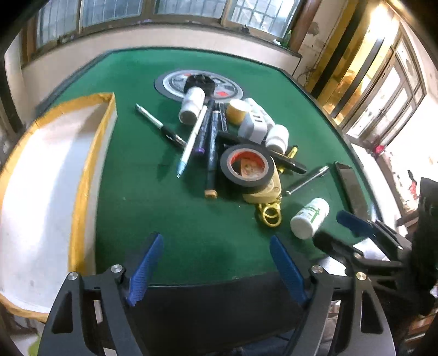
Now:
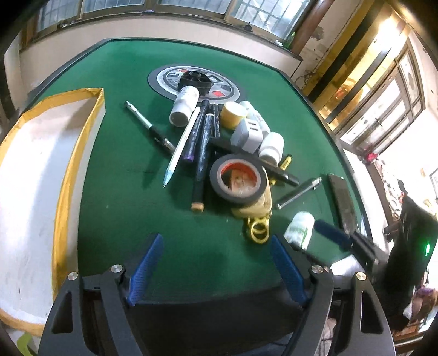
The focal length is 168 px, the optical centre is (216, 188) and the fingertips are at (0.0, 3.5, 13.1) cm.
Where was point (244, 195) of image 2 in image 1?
[254, 179]
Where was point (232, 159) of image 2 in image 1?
[240, 148]
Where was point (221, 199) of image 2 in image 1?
[233, 184]
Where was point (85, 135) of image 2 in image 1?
[100, 136]
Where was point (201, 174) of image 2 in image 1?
[212, 164]
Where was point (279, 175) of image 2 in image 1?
[286, 163]
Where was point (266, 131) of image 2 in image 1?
[270, 124]
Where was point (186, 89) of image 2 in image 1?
[191, 89]
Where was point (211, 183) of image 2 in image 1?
[222, 170]
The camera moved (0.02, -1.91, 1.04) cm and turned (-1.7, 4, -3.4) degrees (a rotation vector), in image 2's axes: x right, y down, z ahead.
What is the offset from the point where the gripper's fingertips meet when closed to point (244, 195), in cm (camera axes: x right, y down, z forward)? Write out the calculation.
Match in image 1: (254, 179)
Lens distortion: small
Corrected for the turn = (254, 179) rotated by (1.7, -4, 3.4) degrees = (243, 176)
Disparity in y = 176 − 195 = -19 px
Pixels from centre = 176 − 188 = -12 px
Depth = (focal length × move down − pixels from centre × move ahead) ÷ disparity = (168 × (-1.91) − (-12) × 1.04) ÷ (-19) = (-320.88 − (-12.48)) ÷ (-19) = -308.4 ÷ (-19) = 16.2 cm
Right of the camera = (x − centre x) × depth ÷ focal length = (244 − 216) × 16.2 ÷ 168 = 2.7 cm
Down from the camera = (y − centre y) × depth ÷ focal length = (195 − 188) × 16.2 ÷ 168 = 0.7 cm
Offset = (right, down, depth) − fingertips = (2.7, 0.7, 16.2) − (0.0, 3.5, 13.1) = (2.7, -2.8, 3.1) cm
Between the fingers? no
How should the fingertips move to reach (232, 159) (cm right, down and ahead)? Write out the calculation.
Match in image 1: (240, 148)
Lens distortion: small
Corrected for the turn = (240, 148) rotated by (1.7, -4, 3.4) degrees = (231, 144)
Disparity in y = 144 − 159 = -15 px
Pixels from centre = 144 − 188 = -44 px
Depth = (focal length × move down − pixels from centre × move ahead) ÷ disparity = (168 × (-1.91) − (-44) × 1.04) ÷ (-15) = (-320.88 − (-45.76)) ÷ (-15) = -275.12 ÷ (-15) = 18.3 cm
Right of the camera = (x − centre x) × depth ÷ focal length = (232 − 216) × 18.3 ÷ 168 = 1.7 cm
Down from the camera = (y − centre y) × depth ÷ focal length = (159 − 188) × 18.3 ÷ 168 = -3.2 cm
Offset = (right, down, depth) − fingertips = (1.7, -3.2, 18.3) − (0.0, 3.5, 13.1) = (1.7, -6.7, 5.2) cm
Between the fingers? no
